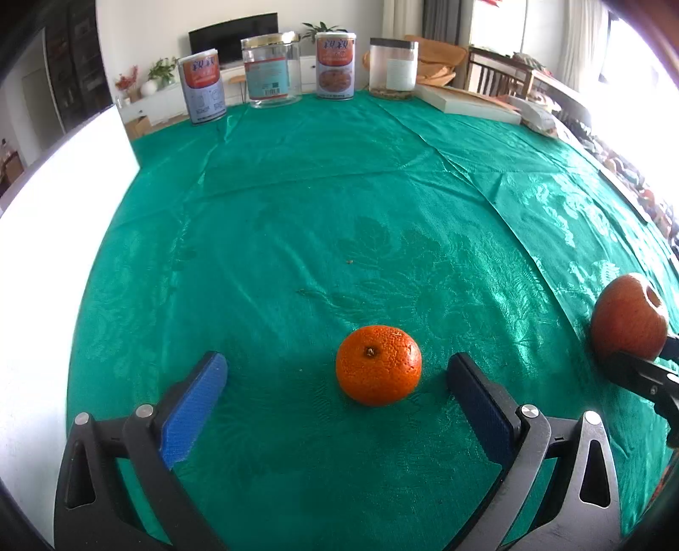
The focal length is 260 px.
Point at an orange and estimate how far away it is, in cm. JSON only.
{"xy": [379, 365], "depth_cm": 8.9}
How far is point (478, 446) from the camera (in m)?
0.087
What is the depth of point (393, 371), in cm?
8.8
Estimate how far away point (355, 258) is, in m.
0.149
